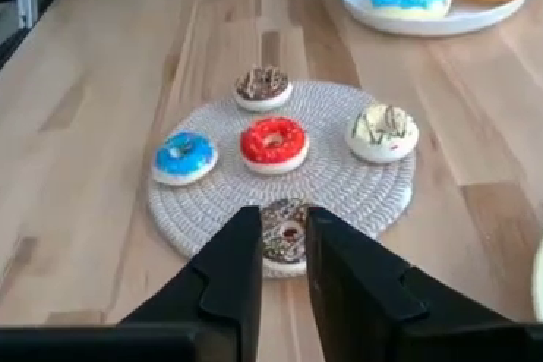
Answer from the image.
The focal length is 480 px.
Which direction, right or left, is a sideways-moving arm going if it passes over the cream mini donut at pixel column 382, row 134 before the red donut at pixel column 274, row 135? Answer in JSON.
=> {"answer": "left"}
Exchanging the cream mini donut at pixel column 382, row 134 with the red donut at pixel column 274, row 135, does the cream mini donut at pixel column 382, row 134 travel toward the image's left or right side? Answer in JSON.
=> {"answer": "left"}
